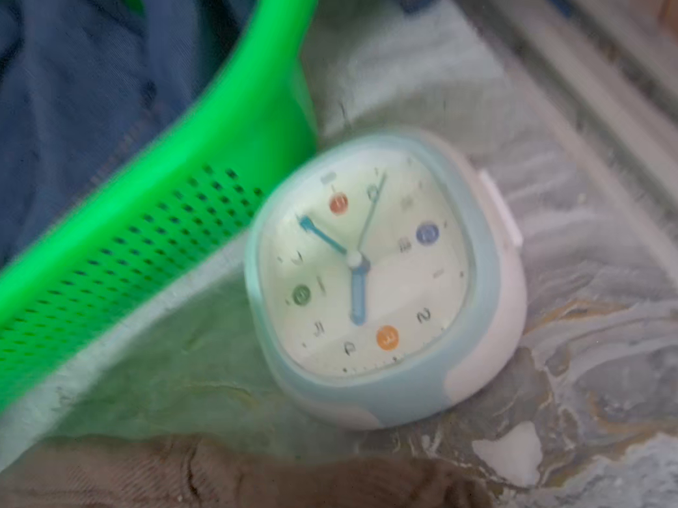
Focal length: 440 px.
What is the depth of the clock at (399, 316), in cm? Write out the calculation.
Real span ≈ 10.1 cm
Edge pixels: (338, 144), (434, 413)
Span in the image = √((434 − 338)² + (413 − 144)²) = 286 px
Depth = focal length × real span ÷ span in the image = 440 × 10.1 ÷ 286 = 15.5 cm
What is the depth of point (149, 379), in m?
0.232
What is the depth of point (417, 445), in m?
0.163
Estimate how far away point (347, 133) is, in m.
0.212
